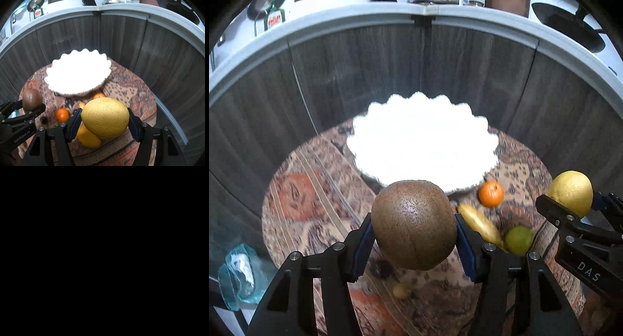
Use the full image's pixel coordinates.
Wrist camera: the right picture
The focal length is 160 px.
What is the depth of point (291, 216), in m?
0.232
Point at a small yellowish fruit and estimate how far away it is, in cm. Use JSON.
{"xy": [401, 291], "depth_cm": 16.8}
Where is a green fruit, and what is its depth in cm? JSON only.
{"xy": [518, 240], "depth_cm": 18.8}
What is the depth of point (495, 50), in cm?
28.4
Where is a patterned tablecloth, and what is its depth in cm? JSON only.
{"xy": [312, 207], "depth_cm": 25.0}
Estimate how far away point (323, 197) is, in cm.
26.4
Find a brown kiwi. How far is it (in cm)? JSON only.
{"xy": [413, 225], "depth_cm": 8.5}
